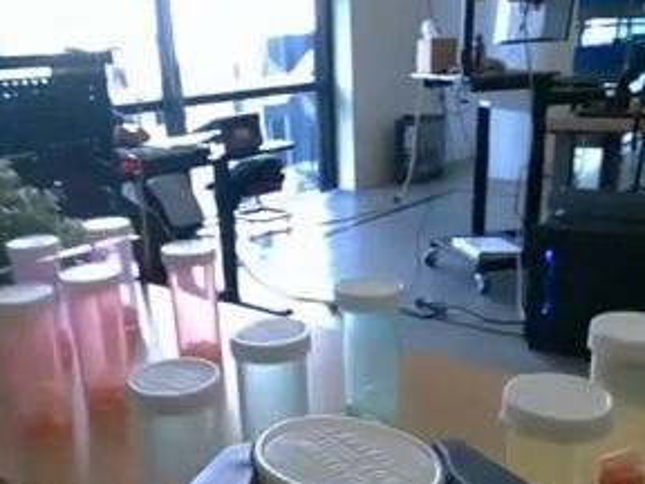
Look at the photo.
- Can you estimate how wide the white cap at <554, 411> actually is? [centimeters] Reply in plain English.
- For the white cap at <554, 411>, the width is 2.5 centimeters.
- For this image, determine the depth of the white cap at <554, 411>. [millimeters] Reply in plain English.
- The white cap at <554, 411> sits 177 millimeters from the camera.
